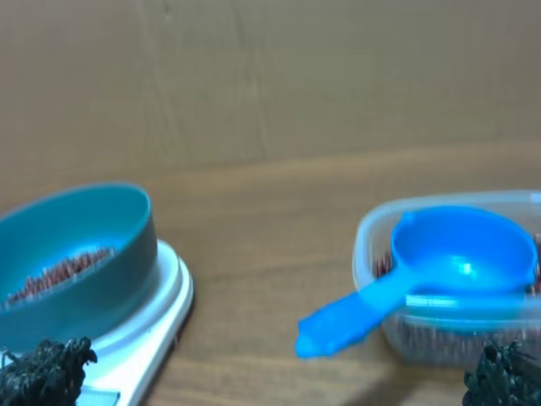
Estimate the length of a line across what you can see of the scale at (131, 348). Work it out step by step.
Actual span ~ 4.8 cm
Opposite edges: (103, 335), (160, 366)
Span in the image = sqrt((160 - 103)**2 + (366 - 335)**2) = 65 px
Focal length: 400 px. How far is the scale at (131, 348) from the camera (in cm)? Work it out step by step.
Depth = focal length * actual span / span in the image = 400 * 4.8 / 65 = 29.5 cm
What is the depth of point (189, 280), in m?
0.369
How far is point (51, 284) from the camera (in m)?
0.333
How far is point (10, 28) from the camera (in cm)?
59.5
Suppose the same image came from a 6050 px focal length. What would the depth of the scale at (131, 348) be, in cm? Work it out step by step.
Depth = focal length * actual span / span in the image = 6050 * 4.8 / 65 = 446.8 cm
